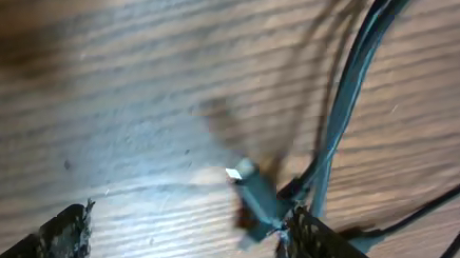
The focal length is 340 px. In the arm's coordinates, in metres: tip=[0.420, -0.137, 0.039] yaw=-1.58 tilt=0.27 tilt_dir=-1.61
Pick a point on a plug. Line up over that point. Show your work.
Plug: pixel (254, 200)
Spot straight below the gripper: (160, 139)
Offset right in the picture ~ 0.042 m
Offset up in the picture ~ -0.038 m
Picture right, in the arm's axes = (cos(yaw), sin(yaw)) = (cos(-1.58), sin(-1.58)) = (-0.009, -1.000)
Picture up, in the arm's axes = (-sin(yaw), cos(yaw)) = (1.000, -0.009)
Move = offset right * picture right + offset up * picture up = 0.042 * (-0.009, -1.000) + (-0.038) * (1.000, -0.009) = (-0.038, -0.042) m
New position = tip + move = (0.420, -0.137) + (-0.038, -0.042) = (0.382, -0.179) m
Length of the move = sqrt((-0.038)**2 + (-0.042)**2) = 0.057 m
Lined up to begin with (within 0.02 m)? 0.057 >= 0.02, so no
